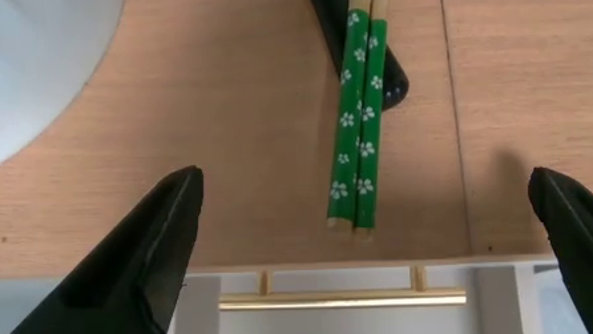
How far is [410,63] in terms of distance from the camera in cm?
15.7

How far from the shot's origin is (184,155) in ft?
0.52

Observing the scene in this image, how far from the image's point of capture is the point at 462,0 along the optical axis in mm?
162

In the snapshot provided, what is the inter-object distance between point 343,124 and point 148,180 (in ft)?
0.24

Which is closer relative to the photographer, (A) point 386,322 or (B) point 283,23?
(B) point 283,23

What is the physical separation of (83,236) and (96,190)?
1.6 centimetres

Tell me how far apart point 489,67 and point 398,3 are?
1.72 inches

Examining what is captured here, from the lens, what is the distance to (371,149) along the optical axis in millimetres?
140

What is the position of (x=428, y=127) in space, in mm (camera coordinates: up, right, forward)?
(14, 45, 146)

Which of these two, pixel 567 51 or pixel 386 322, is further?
pixel 386 322

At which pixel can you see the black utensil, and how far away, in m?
[338,11], 0.161 m

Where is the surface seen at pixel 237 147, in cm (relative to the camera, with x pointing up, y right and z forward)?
(0.7, -2.1, 15.7)

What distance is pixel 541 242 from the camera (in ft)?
0.42

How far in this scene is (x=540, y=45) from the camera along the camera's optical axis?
0.15 m

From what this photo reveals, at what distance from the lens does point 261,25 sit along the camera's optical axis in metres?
0.17

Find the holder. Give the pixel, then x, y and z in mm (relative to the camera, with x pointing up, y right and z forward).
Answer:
(5, 59), at (37, -101, 163)

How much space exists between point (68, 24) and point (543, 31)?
0.18 meters

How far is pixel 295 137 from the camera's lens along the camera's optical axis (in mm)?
154

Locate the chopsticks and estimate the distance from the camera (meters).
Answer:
(359,124), 0.142 meters
